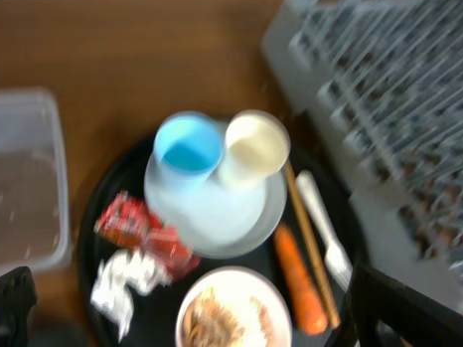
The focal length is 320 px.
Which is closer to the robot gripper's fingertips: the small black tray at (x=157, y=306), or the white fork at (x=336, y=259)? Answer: The small black tray
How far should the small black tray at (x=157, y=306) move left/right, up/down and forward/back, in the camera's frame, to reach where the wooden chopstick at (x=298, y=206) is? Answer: 185 millimeters to the right, 105 millimeters up, 76 millimeters forward
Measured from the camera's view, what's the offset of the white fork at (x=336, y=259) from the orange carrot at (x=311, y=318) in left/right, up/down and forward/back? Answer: 53 millimeters to the right, 50 millimeters up, 58 millimeters forward
